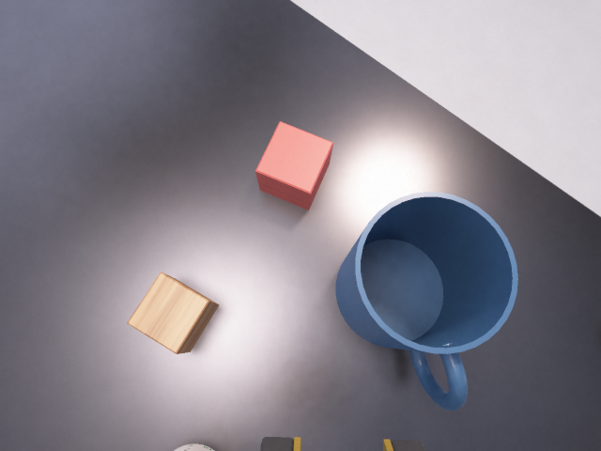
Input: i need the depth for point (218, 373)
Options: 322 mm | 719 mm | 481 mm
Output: 322 mm
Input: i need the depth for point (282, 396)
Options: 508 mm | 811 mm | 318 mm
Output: 318 mm
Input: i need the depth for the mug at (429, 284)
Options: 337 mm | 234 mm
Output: 337 mm
